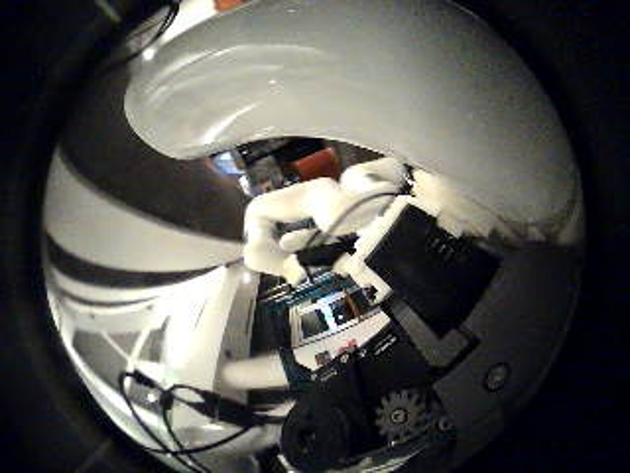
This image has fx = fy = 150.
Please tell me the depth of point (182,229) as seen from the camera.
1363 mm
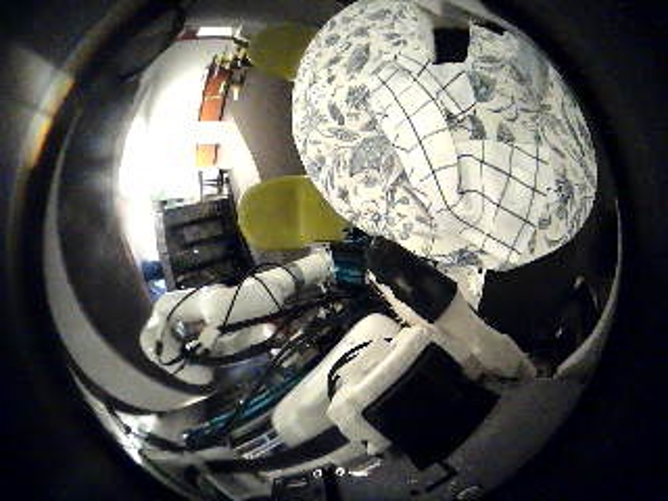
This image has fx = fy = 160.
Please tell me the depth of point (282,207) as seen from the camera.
1027 mm
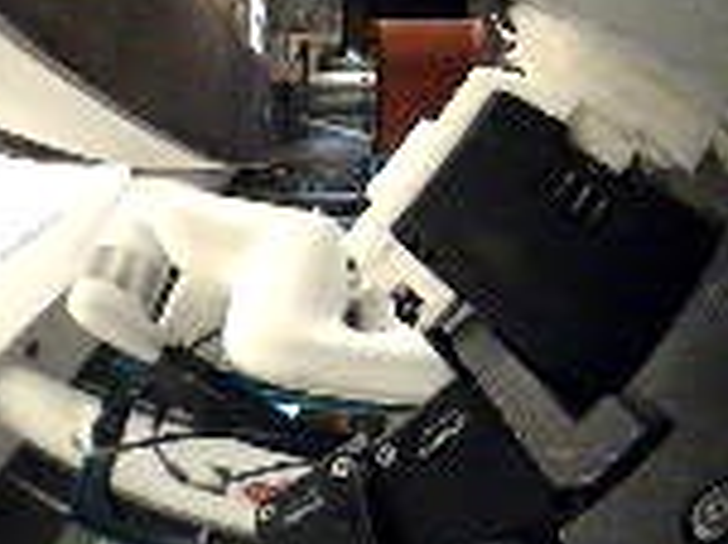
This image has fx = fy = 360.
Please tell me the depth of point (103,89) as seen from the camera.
1500 mm
